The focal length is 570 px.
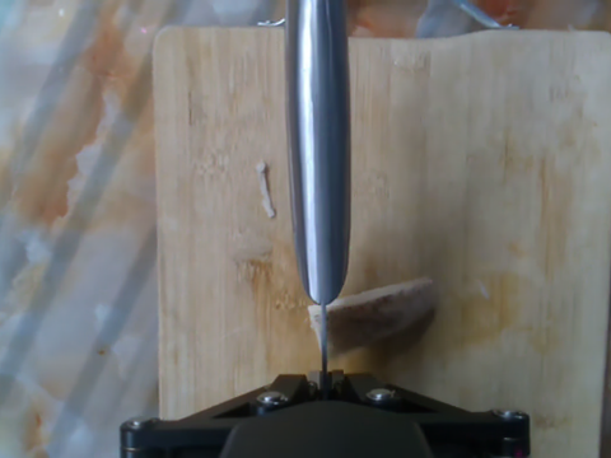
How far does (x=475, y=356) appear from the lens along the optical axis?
30.2 centimetres

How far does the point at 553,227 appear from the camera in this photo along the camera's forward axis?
294 millimetres

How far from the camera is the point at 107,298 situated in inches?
12.48

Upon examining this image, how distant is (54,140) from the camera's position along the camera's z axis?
0.308 meters

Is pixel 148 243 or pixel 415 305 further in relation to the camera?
pixel 148 243

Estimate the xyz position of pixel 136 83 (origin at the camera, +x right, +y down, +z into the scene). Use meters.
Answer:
(-0.088, -0.076, 0.305)

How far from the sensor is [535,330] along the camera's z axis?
0.984ft

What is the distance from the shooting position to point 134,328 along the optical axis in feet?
1.046

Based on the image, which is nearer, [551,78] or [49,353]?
[551,78]

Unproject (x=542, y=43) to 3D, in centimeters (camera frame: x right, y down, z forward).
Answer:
(12.0, -9.3, 28.5)

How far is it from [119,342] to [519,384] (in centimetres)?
21.7

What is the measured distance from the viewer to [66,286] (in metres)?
0.316

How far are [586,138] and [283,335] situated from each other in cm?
18.7

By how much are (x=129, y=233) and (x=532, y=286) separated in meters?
0.216

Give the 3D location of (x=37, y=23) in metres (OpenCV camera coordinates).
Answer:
(-0.137, -0.105, 0.302)

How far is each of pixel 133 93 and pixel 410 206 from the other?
0.512 feet

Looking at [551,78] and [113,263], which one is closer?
[551,78]

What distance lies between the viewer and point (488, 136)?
0.289 m

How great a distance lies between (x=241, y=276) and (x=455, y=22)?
0.571 feet

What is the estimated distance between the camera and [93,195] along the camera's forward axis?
31.1cm

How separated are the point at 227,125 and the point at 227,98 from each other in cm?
1.3
